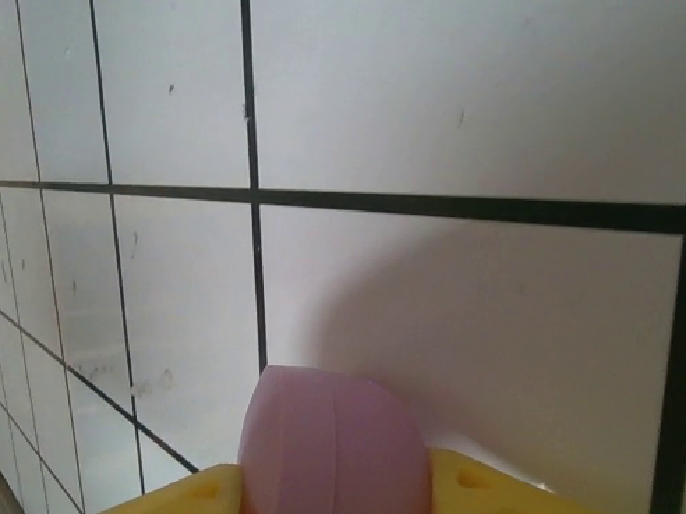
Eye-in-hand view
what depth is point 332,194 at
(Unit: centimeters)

12.2

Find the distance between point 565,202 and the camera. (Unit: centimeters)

8.4

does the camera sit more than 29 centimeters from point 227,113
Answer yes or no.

no

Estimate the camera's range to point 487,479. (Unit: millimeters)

79

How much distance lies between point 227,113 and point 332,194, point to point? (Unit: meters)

0.045

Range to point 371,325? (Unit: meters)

0.118

